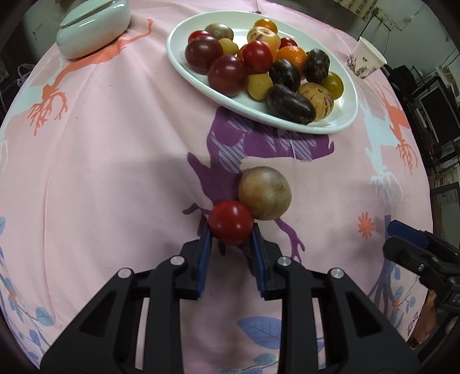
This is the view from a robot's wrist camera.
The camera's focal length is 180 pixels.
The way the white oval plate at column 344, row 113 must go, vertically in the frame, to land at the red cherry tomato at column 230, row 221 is down.
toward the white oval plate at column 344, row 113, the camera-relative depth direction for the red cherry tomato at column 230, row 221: farther
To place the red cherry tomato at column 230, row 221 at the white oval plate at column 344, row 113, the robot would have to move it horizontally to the right in the image.
